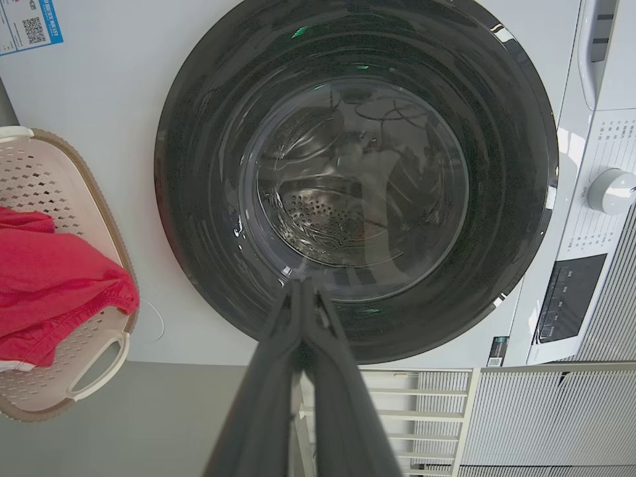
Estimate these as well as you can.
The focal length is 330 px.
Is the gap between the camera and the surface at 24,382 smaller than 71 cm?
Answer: Yes
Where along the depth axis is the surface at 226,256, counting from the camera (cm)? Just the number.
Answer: 41.2
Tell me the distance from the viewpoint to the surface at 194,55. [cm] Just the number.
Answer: 30.9
